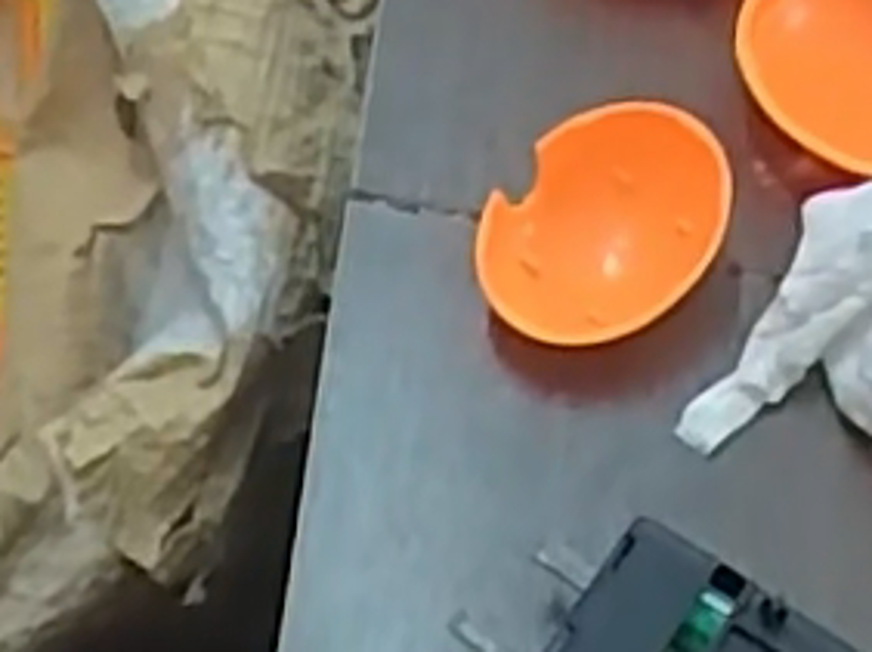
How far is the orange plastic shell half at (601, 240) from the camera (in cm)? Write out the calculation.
Edge pixels: (475, 225), (729, 225)
True span ≈ 4.1 cm
Span in the image = 729 - 475 = 254 px
Focal length ≈ 1770 px
Distance = focal length · true span / span in the image = 1770 · 4.1 / 254 = 28.6 cm
